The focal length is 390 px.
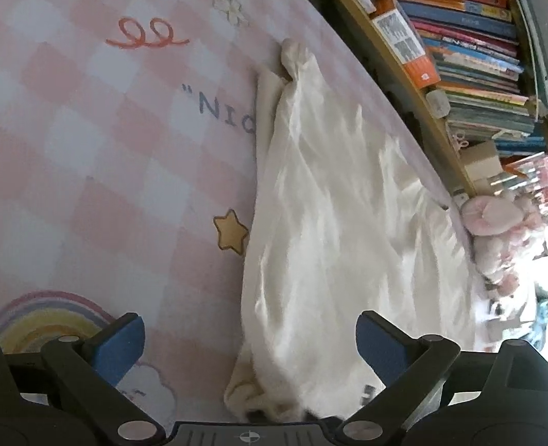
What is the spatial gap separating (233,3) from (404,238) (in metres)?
0.286

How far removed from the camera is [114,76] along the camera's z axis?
166 mm

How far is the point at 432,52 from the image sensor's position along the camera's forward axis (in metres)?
0.525

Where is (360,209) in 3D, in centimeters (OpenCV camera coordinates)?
(7.4, -1.1, 32.5)

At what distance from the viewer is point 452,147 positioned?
2.018 ft

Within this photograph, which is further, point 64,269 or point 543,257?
point 543,257

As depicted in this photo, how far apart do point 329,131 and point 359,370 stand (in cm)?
19.3

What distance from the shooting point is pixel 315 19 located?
39.2 centimetres

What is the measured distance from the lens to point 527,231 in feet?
2.147

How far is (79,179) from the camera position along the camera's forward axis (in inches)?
5.55

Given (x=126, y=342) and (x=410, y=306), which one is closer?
(x=126, y=342)

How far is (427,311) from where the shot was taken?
40.3 centimetres

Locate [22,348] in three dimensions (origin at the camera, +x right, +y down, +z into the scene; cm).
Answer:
(-8.6, 4.4, 10.7)

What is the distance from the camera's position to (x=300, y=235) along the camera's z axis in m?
0.242

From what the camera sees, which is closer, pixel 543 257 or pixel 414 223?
pixel 414 223

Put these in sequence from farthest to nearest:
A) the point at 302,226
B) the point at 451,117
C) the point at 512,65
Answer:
1. the point at 451,117
2. the point at 512,65
3. the point at 302,226

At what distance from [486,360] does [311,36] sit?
36.3cm

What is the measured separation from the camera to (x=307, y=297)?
23.4 cm

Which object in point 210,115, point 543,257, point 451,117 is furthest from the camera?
point 543,257

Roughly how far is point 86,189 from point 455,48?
0.573 meters

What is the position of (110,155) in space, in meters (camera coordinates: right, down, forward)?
(-0.071, -0.030, 0.156)

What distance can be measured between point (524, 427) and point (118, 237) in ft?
0.493

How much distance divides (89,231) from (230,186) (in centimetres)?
8.9
